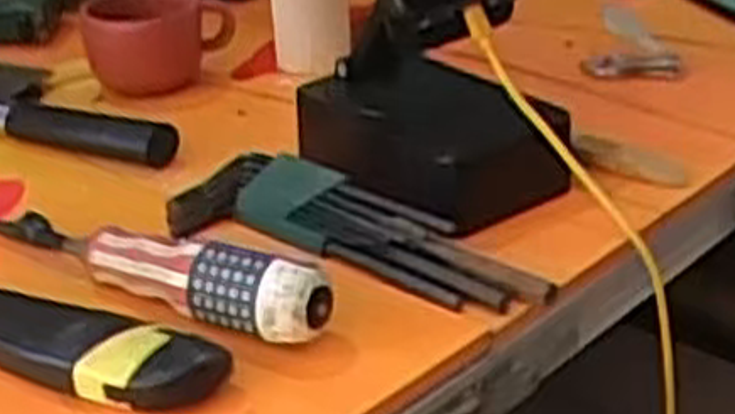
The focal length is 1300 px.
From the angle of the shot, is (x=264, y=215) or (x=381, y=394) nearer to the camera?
(x=381, y=394)

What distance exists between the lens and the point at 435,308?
508mm

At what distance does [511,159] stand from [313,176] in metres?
0.088

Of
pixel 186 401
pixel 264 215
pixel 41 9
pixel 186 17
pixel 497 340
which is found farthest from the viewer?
pixel 41 9

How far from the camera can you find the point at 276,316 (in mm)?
462

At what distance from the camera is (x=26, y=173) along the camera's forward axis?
2.109 feet

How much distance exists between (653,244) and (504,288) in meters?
0.102

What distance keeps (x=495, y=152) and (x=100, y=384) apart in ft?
0.642

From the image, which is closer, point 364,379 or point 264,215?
point 364,379

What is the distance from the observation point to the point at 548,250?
0.564 metres

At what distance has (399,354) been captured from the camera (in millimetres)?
478

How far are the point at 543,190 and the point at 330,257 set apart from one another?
100 mm

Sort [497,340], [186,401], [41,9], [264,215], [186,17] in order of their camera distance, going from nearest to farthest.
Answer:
[186,401]
[497,340]
[264,215]
[186,17]
[41,9]

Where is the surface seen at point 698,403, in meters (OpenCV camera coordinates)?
(0.317, 0.188, 1.253)

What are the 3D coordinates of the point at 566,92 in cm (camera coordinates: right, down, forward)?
(10.7, -6.2, 70.6)

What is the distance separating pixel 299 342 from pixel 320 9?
390mm

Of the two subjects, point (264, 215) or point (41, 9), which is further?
point (41, 9)

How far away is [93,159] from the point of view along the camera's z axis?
24.93 inches

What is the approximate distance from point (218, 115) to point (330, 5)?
164 mm

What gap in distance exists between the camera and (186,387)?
445 millimetres

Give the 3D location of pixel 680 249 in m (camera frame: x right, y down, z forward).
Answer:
(0.142, 0.019, 0.594)

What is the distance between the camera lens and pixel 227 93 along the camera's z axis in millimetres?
720

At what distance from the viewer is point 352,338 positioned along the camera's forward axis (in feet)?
1.618
